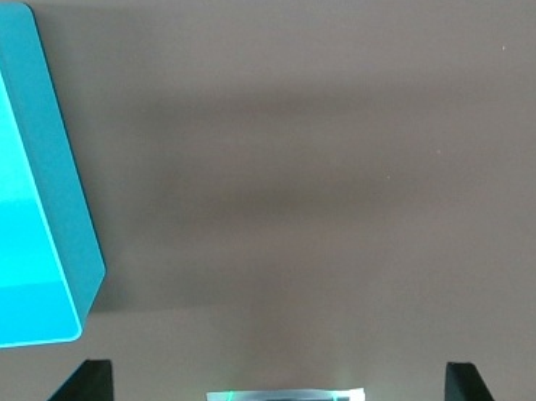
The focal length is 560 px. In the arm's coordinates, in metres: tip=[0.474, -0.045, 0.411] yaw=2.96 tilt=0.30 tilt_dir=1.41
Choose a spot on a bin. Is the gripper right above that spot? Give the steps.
Bin: pixel (67, 229)
Where the gripper would land: (302, 66)
Error right in the picture ≈ -0.227 m
Error up in the picture ≈ -0.135 m
Picture right, in the arm's axes = (cos(yaw), sin(yaw)) = (cos(2.96), sin(2.96)) = (-0.984, 0.181)
Picture up, in the arm's axes = (-sin(yaw), cos(yaw)) = (-0.181, -0.984)
Move = error right * picture right + error up * picture up = -0.227 * (-0.984, 0.181) + (-0.135) * (-0.181, -0.984) = (0.248, 0.092) m
Target = tip + move = (0.474, -0.045) + (0.248, 0.092) = (0.722, 0.047) m
Length of the move = sqrt(0.248^2 + 0.092^2) = 0.265 m
Lined up (within 0.02 m)? 0.265 >= 0.02, so no
